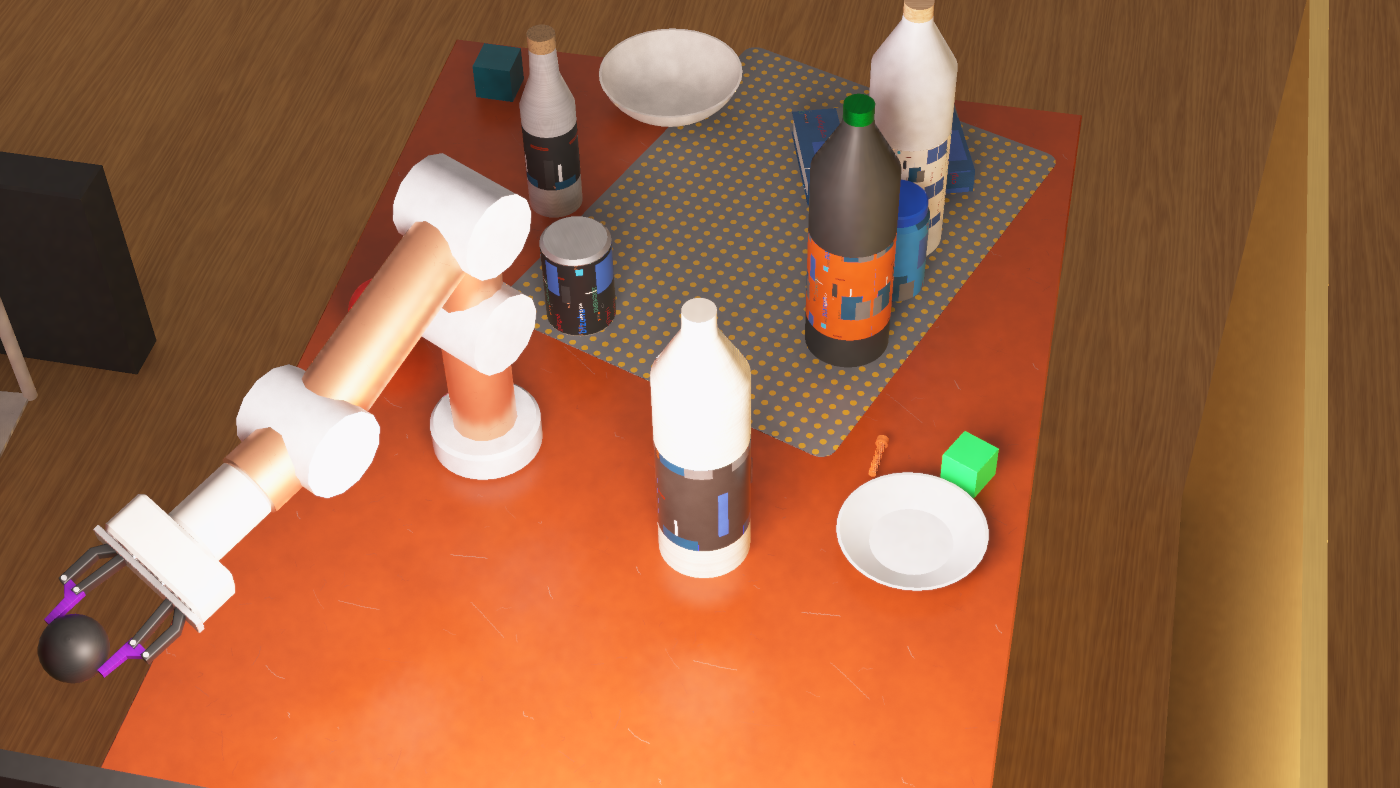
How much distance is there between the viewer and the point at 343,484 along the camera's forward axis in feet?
5.665

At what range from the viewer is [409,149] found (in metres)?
2.302

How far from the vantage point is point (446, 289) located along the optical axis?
1.749 m

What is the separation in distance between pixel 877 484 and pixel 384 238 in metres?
0.647

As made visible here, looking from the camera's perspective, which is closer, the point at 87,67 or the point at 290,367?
the point at 290,367

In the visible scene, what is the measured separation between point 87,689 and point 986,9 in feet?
6.428

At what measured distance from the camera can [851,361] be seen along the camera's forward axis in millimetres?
2045

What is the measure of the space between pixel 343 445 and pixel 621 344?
0.451m

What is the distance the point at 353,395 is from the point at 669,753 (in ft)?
1.367

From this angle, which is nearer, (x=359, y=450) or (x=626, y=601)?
(x=359, y=450)

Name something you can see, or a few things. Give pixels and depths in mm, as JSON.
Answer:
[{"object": "bowl", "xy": [670, 76], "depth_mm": 2378}, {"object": "bottle", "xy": [702, 446], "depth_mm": 1731}]

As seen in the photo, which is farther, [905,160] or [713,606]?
[905,160]

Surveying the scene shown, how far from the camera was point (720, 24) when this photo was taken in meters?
3.543

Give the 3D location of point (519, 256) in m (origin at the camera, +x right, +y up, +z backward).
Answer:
(-0.198, 0.151, -2.175)

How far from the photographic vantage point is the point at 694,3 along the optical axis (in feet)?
11.770

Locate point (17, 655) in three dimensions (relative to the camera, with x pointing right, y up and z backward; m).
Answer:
(-0.905, -0.347, -2.625)

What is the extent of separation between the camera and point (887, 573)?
1857 mm

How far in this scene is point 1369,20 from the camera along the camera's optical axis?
3520mm
